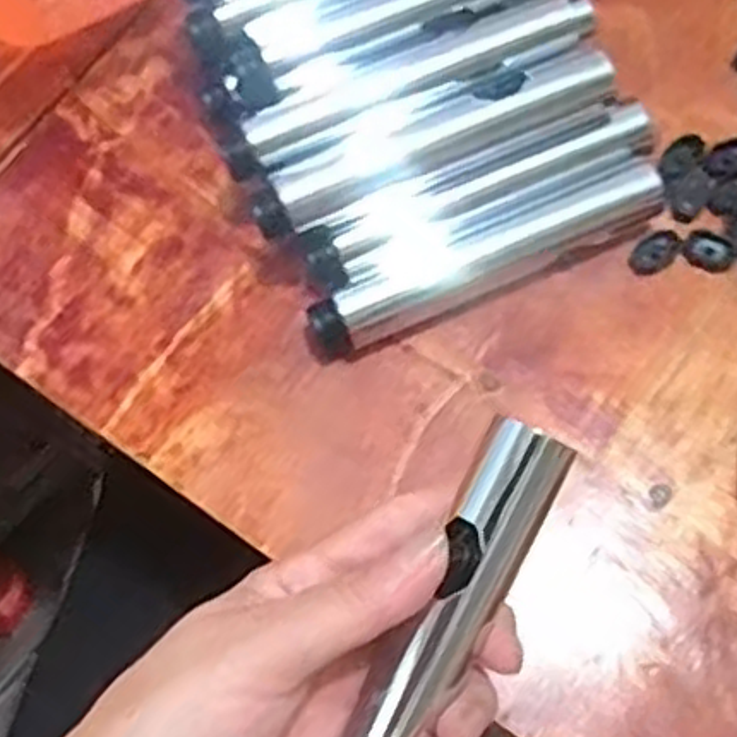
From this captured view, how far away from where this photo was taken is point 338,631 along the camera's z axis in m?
0.26

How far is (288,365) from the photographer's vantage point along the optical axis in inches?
16.02

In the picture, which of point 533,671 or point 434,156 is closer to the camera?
point 533,671

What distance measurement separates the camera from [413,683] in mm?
279

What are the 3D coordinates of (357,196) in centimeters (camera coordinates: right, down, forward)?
(-0.4, -6.7, 40.0)

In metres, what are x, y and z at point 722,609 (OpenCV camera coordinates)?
(0.133, 0.091, 0.361)

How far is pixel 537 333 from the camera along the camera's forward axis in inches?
15.91

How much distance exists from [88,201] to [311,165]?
0.11 metres

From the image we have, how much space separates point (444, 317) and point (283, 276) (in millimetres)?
70

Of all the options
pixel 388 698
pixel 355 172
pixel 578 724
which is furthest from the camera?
pixel 355 172

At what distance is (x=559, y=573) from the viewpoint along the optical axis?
370mm

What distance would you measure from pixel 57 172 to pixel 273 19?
0.12m

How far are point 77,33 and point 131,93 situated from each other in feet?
0.12

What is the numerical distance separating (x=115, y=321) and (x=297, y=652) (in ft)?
0.67

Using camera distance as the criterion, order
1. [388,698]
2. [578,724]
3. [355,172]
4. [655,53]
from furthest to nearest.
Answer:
[655,53] → [355,172] → [578,724] → [388,698]

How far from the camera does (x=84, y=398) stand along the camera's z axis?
40.9 centimetres

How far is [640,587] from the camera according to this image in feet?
1.20

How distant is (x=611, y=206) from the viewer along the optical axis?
1.327 ft

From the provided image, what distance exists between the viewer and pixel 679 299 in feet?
1.33

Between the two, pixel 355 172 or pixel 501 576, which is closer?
pixel 501 576

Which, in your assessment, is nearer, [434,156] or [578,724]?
[578,724]

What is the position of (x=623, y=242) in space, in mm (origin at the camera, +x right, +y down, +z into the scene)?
(106, -52, 411)

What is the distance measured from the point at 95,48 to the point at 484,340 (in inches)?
8.68
